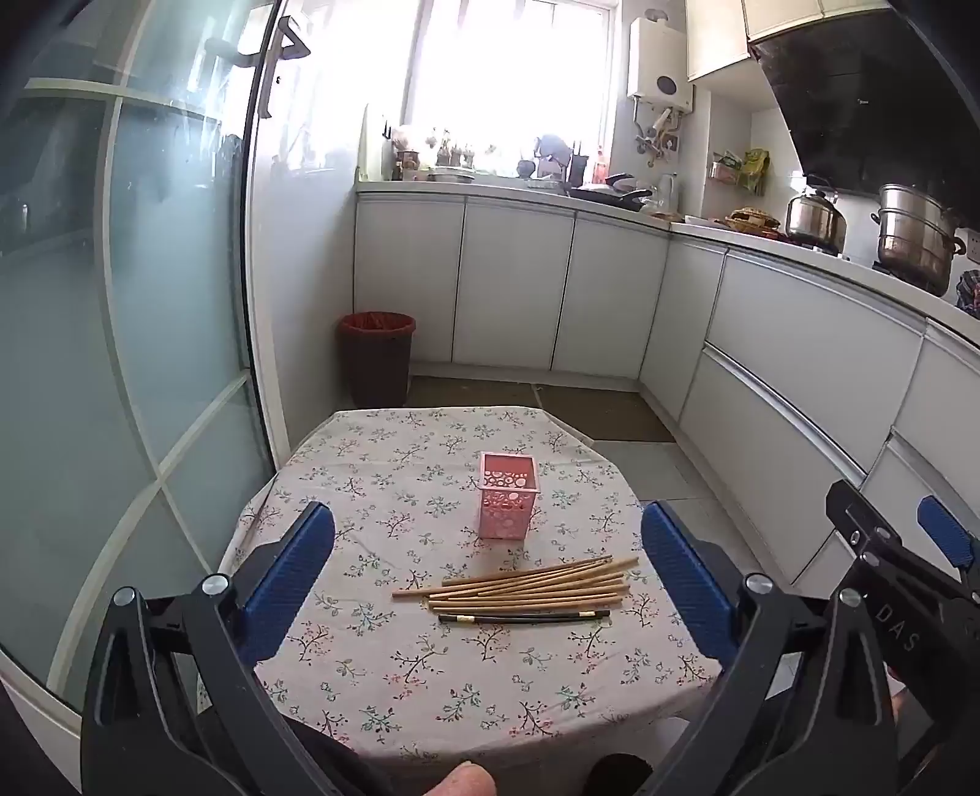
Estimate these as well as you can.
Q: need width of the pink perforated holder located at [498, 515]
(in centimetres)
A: 6.9 centimetres
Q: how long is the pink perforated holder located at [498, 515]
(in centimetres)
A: 12.1 centimetres
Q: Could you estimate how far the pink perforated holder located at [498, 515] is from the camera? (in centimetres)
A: 48.8 centimetres
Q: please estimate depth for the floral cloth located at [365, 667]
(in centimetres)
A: 31.2 centimetres
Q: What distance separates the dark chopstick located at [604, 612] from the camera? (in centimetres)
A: 40.3 centimetres
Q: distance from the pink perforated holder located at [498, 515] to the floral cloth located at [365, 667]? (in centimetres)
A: 26.2 centimetres
